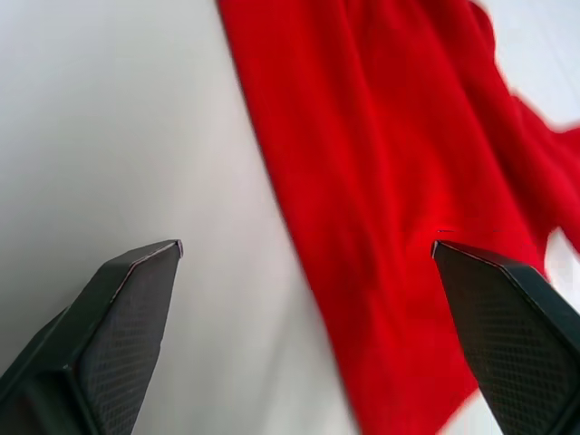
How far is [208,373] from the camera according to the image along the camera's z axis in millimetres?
97

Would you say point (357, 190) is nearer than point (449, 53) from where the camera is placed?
Yes

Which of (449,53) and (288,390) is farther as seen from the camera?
(449,53)

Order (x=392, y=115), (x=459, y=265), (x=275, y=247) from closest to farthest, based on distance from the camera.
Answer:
(x=459, y=265) → (x=275, y=247) → (x=392, y=115)

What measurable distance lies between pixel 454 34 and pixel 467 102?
0.042 meters

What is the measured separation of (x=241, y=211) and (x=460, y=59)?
15.0cm

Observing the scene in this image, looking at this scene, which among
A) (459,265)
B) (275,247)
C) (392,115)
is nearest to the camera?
(459,265)

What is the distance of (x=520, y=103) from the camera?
202mm

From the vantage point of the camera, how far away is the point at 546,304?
0.199 ft

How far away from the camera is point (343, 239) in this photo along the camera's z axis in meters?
0.128

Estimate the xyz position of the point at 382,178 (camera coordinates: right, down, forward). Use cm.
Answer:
(3.7, -1.4, 14.2)

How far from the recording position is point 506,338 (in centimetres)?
6.8

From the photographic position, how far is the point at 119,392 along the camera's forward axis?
6.4 centimetres

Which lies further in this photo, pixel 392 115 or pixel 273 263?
pixel 392 115

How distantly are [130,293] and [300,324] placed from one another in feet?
0.202

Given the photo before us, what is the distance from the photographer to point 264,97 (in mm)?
139

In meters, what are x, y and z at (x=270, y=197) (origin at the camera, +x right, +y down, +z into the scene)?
(-0.007, -0.006, 0.126)

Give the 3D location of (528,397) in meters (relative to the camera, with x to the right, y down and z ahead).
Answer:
(0.043, 0.033, 0.063)

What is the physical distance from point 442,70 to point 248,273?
0.459 feet

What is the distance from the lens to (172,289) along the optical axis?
9.1cm

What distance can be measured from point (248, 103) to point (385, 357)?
0.339ft

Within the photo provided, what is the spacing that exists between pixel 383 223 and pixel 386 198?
0.011m

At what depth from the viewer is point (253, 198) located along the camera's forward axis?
0.123 m
